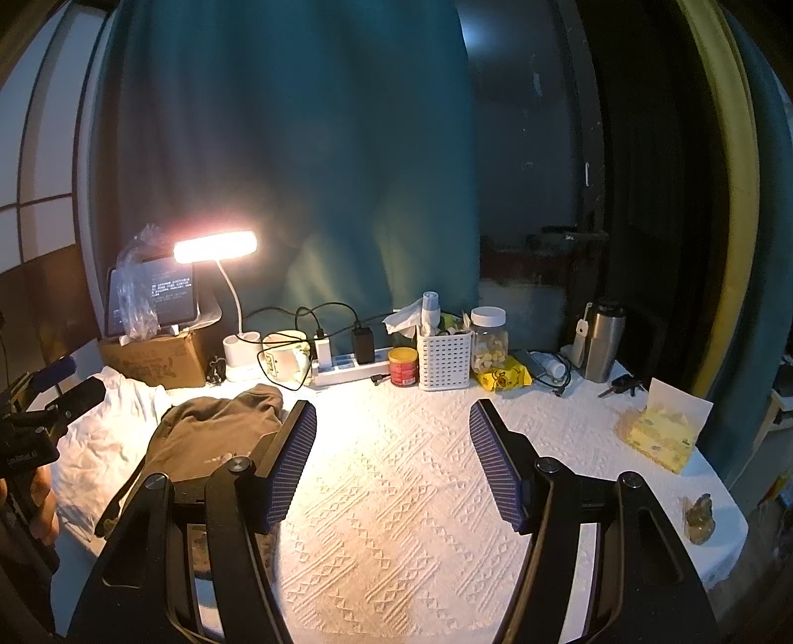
Query: Using the wrist camera's axes, express the position of the perforated white basket at [444, 356] relative to the black adapter at [362, 334] as left/right, up/down and forward/back distances.
Result: right 15.5 centimeters, then down 3.8 centimeters, then back 6.3 centimeters
Query: Is the perforated white basket at [444, 356] under 20 centimeters across? Yes or no?
Result: yes
